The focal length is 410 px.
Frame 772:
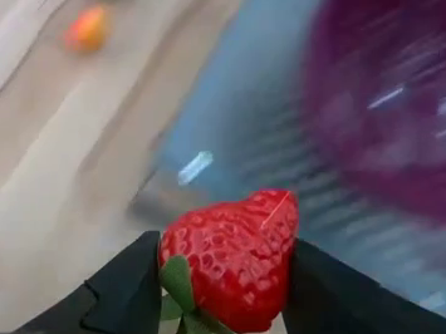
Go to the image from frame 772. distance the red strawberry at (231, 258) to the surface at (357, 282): 1 inch.
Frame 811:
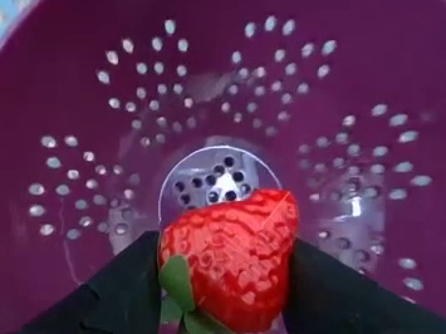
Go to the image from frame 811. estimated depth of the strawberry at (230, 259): 3 inches.
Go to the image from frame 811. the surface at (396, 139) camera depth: 6 inches.
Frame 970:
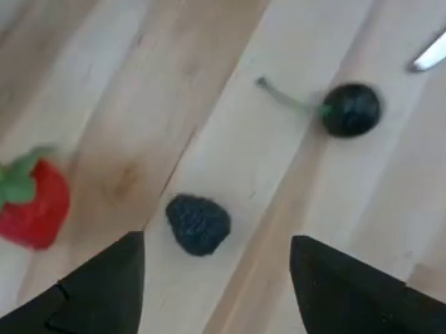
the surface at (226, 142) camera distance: 7 inches.
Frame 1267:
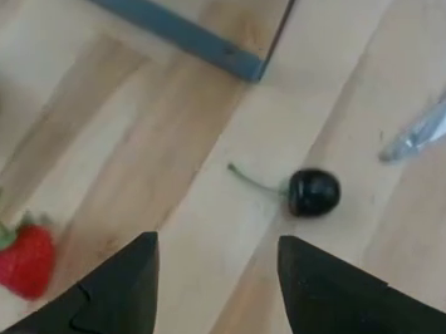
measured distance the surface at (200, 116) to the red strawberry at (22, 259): 4 inches.
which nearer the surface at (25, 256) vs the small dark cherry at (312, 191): The surface at (25, 256).
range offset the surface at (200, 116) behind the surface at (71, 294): 6 inches.
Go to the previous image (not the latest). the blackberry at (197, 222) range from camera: 7 inches.
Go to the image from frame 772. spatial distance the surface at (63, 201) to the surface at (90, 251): 2 inches.
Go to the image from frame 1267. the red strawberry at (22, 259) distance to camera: 6 inches.
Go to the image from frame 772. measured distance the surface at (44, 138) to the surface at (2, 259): 4 inches.
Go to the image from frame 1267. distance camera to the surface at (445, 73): 9 inches.
